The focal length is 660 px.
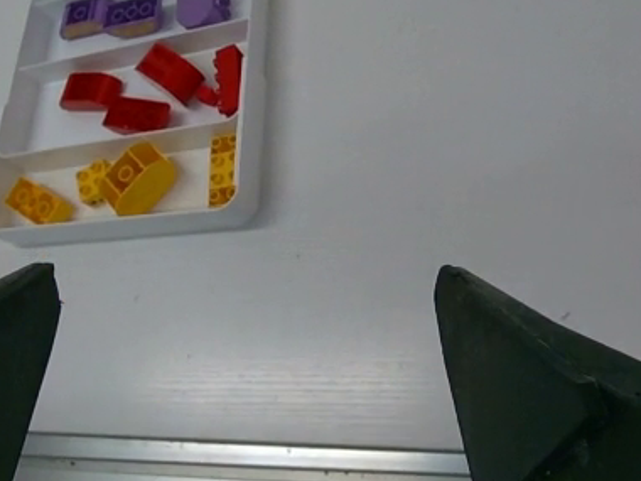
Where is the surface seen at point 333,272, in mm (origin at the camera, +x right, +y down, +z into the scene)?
(9, 23, 499)

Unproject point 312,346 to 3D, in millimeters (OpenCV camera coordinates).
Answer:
(-6, 76, 488)

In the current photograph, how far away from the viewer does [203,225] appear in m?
0.53

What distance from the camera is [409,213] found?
494mm

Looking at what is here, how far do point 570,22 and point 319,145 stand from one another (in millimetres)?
210

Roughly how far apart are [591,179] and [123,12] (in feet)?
1.47

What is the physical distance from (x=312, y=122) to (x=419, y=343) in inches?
7.84

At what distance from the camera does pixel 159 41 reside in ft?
1.93

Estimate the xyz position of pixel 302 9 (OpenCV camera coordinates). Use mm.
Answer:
(-16, -207, 582)

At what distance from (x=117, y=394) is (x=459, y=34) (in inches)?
15.59

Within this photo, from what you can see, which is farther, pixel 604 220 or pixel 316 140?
pixel 316 140

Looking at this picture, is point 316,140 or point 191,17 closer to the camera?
point 316,140

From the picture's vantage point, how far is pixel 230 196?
52.2 cm

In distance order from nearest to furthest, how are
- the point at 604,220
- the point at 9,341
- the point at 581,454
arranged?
1. the point at 581,454
2. the point at 9,341
3. the point at 604,220

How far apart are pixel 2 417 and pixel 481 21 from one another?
48.8cm

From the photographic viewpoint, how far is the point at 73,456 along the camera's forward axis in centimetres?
53.0

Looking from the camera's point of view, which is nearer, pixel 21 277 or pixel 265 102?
pixel 21 277

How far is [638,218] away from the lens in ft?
1.45

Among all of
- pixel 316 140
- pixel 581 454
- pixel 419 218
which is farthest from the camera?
pixel 316 140

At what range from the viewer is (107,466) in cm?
52.1

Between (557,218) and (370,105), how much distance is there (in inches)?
6.61

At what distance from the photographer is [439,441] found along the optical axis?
443 mm

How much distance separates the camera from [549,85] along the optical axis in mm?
487
